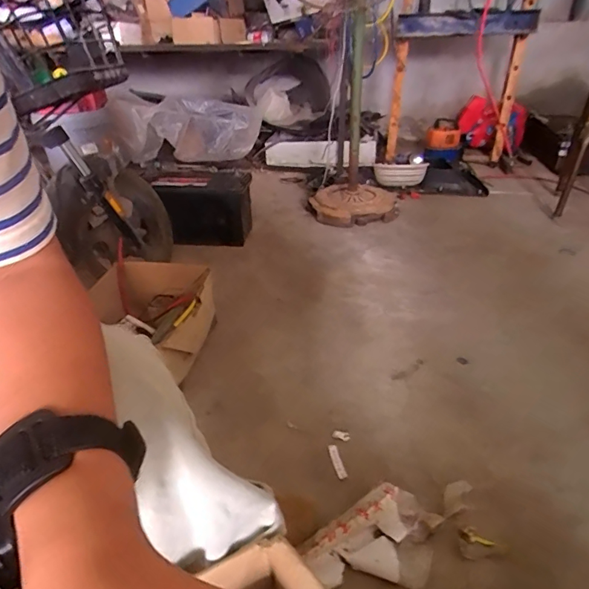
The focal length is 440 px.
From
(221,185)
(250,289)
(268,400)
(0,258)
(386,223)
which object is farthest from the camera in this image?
(386,223)

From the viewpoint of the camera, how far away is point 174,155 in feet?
7.261

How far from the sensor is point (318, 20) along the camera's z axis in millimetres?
2322

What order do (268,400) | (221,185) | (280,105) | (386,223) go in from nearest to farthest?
1. (268,400)
2. (221,185)
3. (386,223)
4. (280,105)

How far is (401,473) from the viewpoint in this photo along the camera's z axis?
29.48 inches

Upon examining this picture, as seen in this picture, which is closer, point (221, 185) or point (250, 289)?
point (250, 289)

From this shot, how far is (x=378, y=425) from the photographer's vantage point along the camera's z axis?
83.5 centimetres

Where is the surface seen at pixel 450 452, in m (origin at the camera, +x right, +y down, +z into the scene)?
(0.282, 0.286, 0.791)

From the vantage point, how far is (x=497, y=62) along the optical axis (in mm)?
2111

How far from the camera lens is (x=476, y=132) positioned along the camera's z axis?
242.3cm

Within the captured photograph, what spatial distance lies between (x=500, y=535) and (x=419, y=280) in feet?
2.489

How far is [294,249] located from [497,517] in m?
1.033

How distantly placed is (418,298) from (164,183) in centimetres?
89.8

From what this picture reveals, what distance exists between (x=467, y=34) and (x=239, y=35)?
3.604 feet

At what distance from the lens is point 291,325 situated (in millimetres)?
1127

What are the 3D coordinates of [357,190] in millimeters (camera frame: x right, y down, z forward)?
(257, -424, 1774)

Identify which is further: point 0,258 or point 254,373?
point 254,373

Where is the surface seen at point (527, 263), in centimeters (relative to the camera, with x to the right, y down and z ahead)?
(77.5, -10.2, 145.6)

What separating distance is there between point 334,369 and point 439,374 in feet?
0.767

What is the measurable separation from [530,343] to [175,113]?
1781 millimetres

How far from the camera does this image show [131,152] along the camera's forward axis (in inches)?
81.95

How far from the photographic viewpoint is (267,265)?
142.6cm
